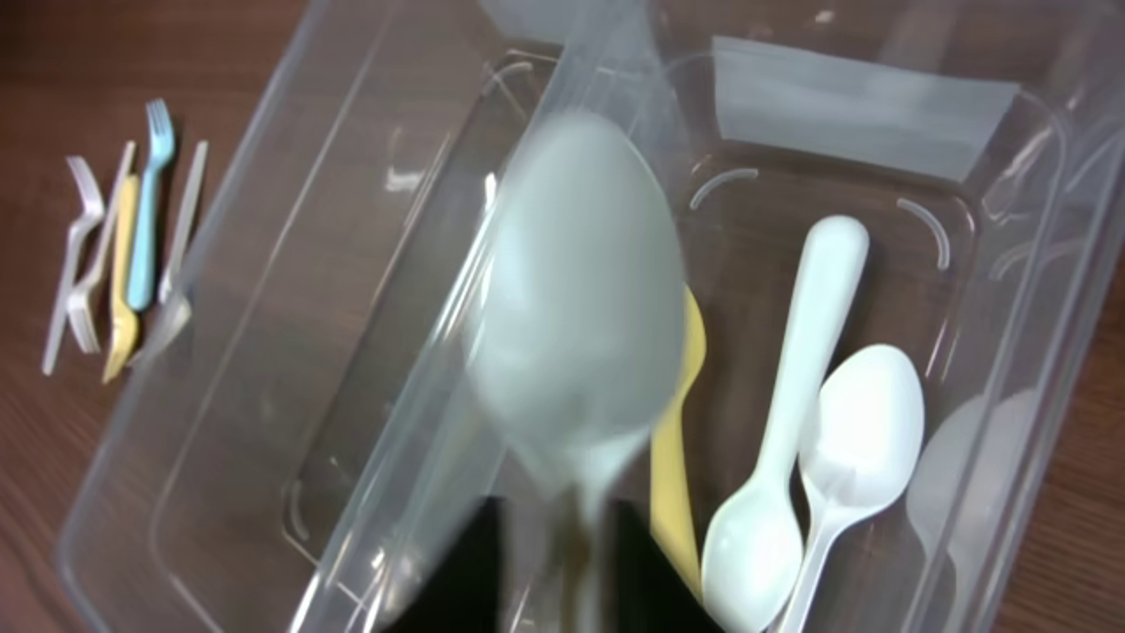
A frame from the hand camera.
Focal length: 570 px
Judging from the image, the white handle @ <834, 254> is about 10.3cm long.
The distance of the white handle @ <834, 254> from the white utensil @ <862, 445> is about 7.1cm.
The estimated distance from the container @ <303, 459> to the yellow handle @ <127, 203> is 26.1cm.
